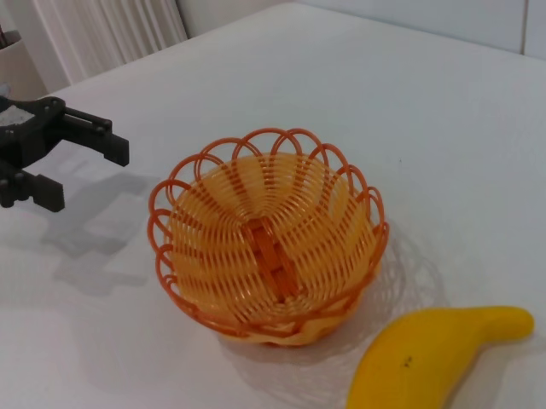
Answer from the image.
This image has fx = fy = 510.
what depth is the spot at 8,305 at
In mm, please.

342 mm

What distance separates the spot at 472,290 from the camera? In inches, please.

10.5 in

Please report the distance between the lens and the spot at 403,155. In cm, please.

38.1 cm

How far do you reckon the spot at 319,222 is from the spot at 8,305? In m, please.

0.211 m

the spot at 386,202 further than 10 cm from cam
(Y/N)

Y

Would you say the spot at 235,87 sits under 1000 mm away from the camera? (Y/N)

Y

